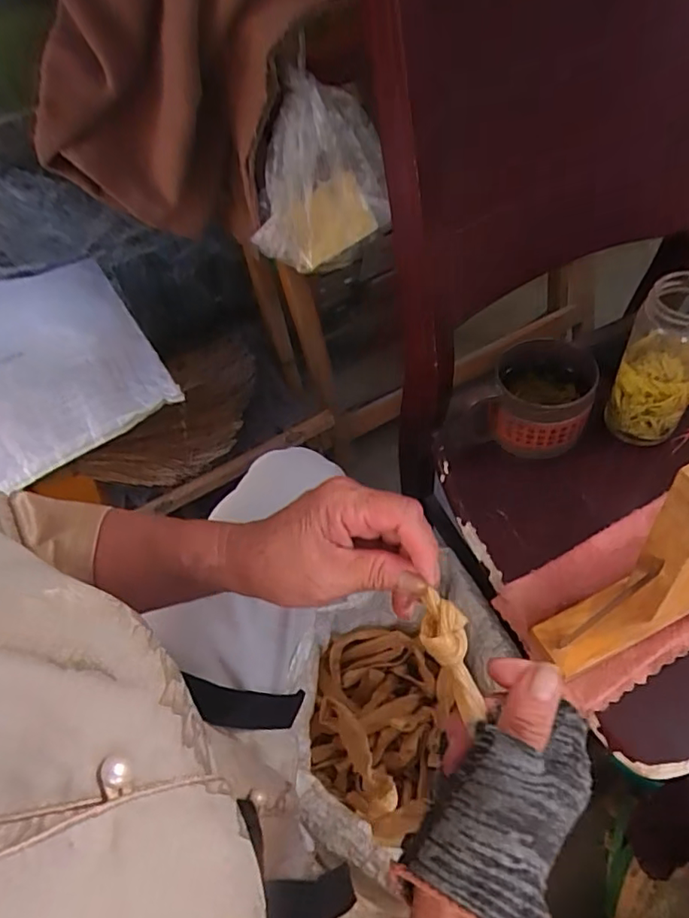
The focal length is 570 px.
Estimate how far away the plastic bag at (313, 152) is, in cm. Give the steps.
Opposite edges: (301, 29), (269, 258)
Actual size ≈ 25.6 cm
Size in the image = sqrt((301 - 269)^2 + (258 - 29)^2) = 231 px
Distance = focal length * actual size / size in the image = 570 * 25.6 / 231 = 63.2 cm
